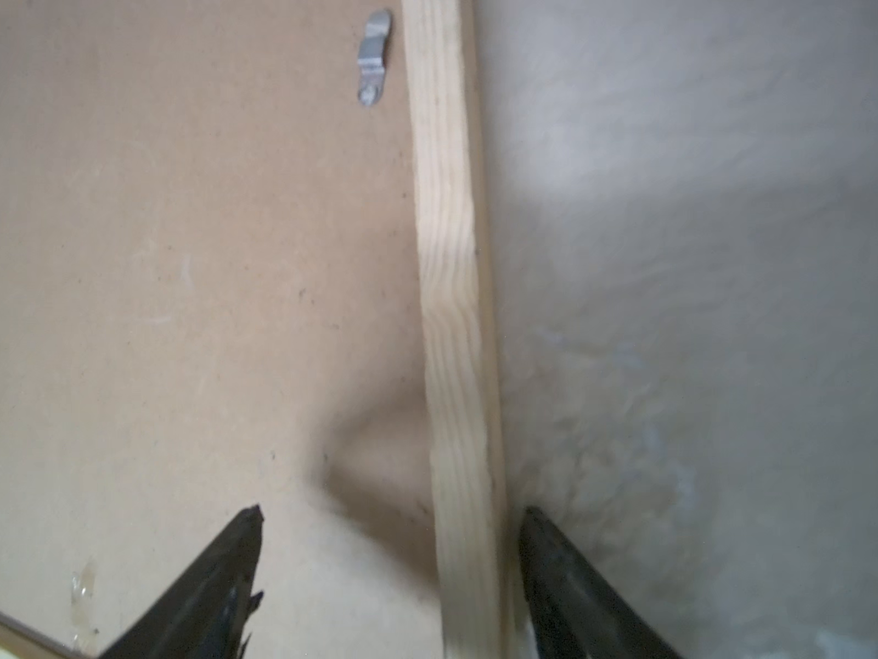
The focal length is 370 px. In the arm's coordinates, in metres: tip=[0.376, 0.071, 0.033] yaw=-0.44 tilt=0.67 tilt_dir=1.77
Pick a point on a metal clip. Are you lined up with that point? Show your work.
Metal clip: at (379, 23)
Going straight down, the gripper lands at: (407, 513)
Gap right in the image ≈ -0.004 m
Gap up in the image ≈ 0.132 m
Image right, in the arm's axes = (cos(yaw), sin(yaw)) = (cos(-0.44), sin(-0.44)) = (0.905, -0.426)
Image up, in the arm's axes = (-sin(yaw), cos(yaw)) = (0.426, 0.905)
Move = gap right × image right + gap up × image up = -0.004 × (0.905, -0.426) + 0.132 × (0.426, 0.905) = (0.053, 0.121) m
Target = tip + move = (0.376, 0.071) + (0.053, 0.121) = (0.429, 0.192) m
Length of the move = √(0.053² + 0.121²) = 0.132 m
Lined up (within 0.02 m)? 0.132 ≥ 0.02, so no
